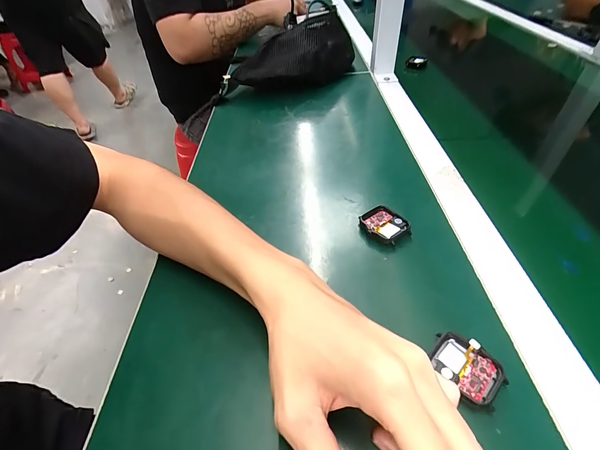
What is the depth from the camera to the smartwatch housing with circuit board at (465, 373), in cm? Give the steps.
Edge pixels: (436, 335), (497, 394)
True size across the view ≈ 5.7 cm
Size in pixels = √((497 − 436)² + (394 − 335)²) = 85 px
Focal length ≈ 310 px
Depth = focal length × true size / size in pixels = 310 × 5.7 / 85 = 20.8 cm
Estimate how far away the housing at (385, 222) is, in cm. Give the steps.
Edge pixels: (370, 209), (410, 235)
True size across the view ≈ 4.8 cm
Size in pixels = √((410 − 370)² + (235 − 209)²) = 48 px
Depth = focal length × true size / size in pixels = 310 × 4.8 / 48 = 31.0 cm
